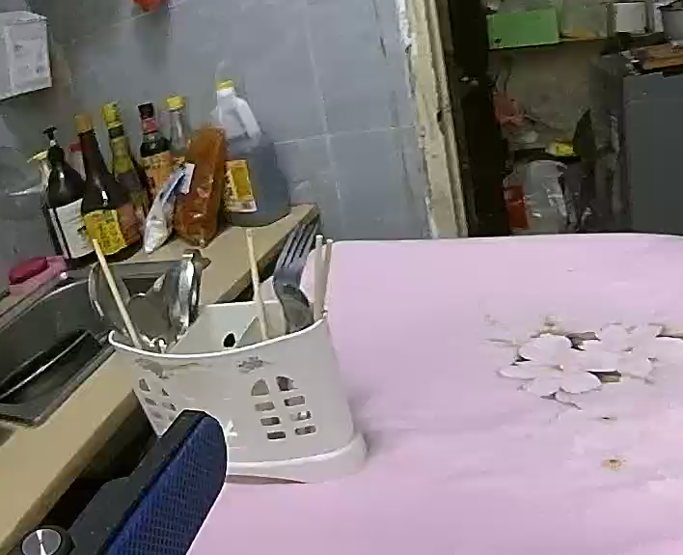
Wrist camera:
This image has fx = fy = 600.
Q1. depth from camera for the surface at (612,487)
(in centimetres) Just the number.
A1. 35.1

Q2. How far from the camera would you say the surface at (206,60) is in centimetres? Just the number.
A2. 104.1

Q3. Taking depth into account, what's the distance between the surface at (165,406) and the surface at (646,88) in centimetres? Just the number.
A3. 115.7

